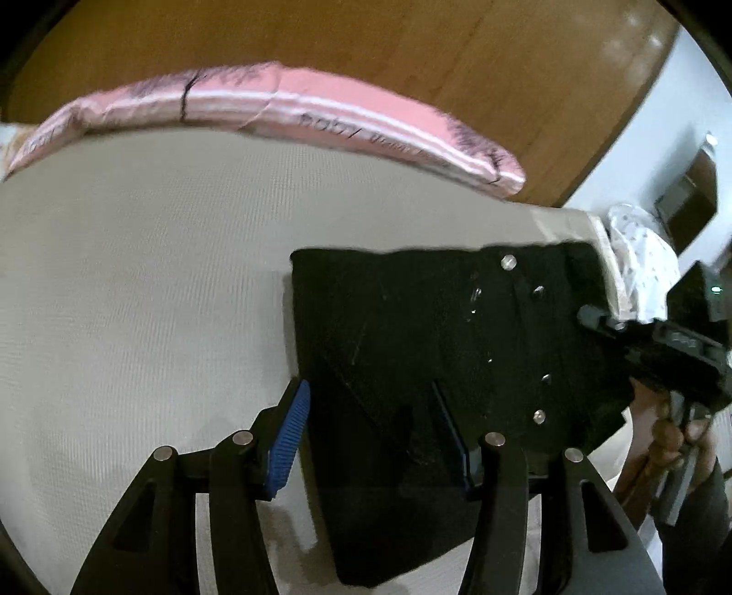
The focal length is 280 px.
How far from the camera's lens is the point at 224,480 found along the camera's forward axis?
5.6 cm

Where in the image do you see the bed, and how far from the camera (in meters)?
[137, 275], 0.171 meters

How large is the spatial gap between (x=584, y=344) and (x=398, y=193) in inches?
12.38

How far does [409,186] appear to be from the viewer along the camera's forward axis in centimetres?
40.8

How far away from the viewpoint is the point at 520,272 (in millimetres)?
169

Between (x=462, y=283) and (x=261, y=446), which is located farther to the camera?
(x=462, y=283)

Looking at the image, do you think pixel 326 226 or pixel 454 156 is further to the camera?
pixel 454 156

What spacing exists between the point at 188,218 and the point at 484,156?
54.0cm

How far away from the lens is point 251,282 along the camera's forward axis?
0.210 meters

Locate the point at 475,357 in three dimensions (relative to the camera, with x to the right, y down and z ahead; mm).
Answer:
(60, 27, 148)

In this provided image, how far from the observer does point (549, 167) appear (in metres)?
0.633

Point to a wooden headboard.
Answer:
[412,55]

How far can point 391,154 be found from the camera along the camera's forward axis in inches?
16.99

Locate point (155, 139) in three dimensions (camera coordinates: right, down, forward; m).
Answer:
(-0.313, -0.249, 0.267)

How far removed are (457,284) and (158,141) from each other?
436mm

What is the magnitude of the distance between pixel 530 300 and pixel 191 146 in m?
0.431

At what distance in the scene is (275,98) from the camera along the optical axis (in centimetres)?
30.8

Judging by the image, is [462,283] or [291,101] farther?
[291,101]

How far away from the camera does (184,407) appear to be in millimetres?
139
